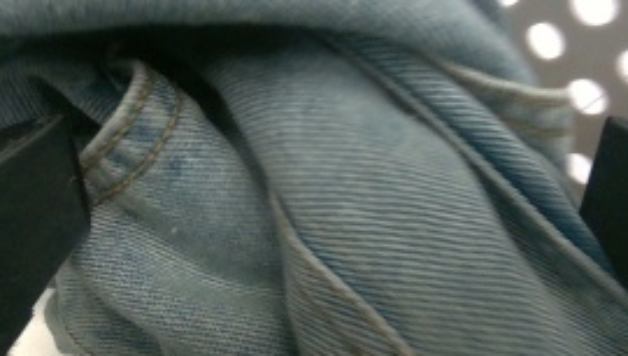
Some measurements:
**Question:** Need depth of point (615, 96) from the camera.
**Answer:** The distance from the camera to point (615, 96) is 10.3 cm.

**Question:** Quick one: depth of point (233, 352)?
**Answer:** Point (233, 352) sits 7.2 cm from the camera.

**Question:** So how far away from us is point (301, 271) in this picture?
**Answer:** Relative to the camera, point (301, 271) sits at a depth of 6.7 cm.

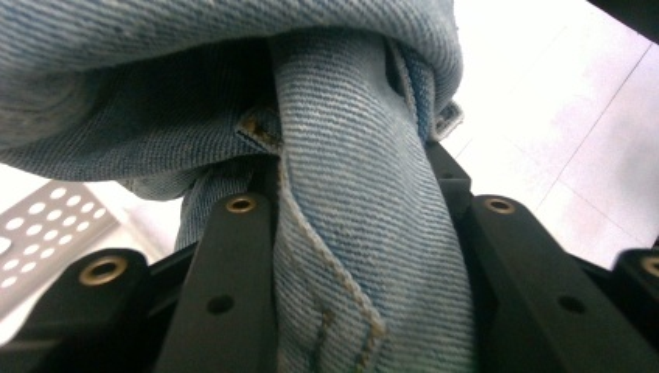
**Question:** Need depth of point (370, 324) from the camera.
**Answer:** The distance from the camera to point (370, 324) is 6.1 cm.

**Question:** Quick one: depth of point (100, 271)?
**Answer:** Point (100, 271) sits 6.4 cm from the camera.

**Question:** So how far away from us is point (97, 170) in this picture?
**Answer:** Relative to the camera, point (97, 170) sits at a depth of 9.1 cm.

